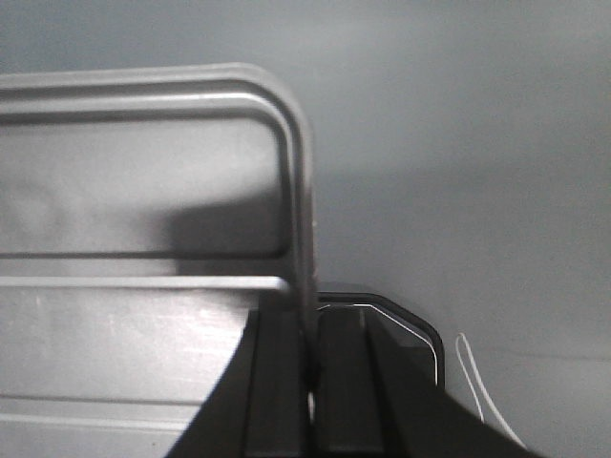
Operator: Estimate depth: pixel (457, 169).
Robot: 35.9 inches
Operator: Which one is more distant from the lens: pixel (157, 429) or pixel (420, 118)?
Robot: Pixel (420, 118)
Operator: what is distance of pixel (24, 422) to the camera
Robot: 6.5 inches
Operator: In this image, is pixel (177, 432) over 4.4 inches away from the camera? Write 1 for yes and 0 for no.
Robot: 1
